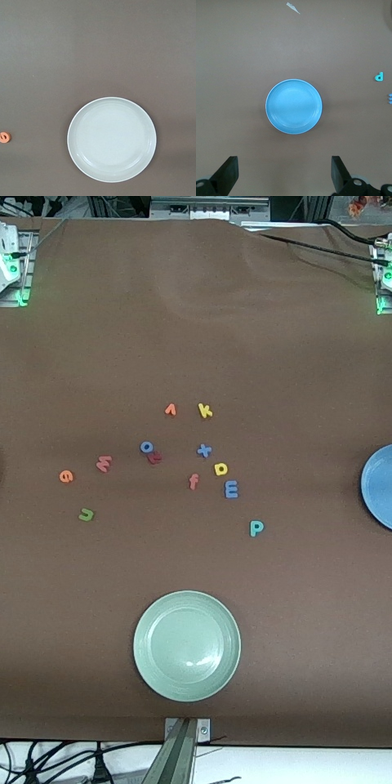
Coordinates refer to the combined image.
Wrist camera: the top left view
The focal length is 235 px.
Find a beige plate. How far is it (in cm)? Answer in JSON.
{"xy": [111, 140], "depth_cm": 54.2}
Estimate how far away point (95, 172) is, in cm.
54.7
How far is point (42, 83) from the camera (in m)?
0.52
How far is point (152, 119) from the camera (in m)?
0.54
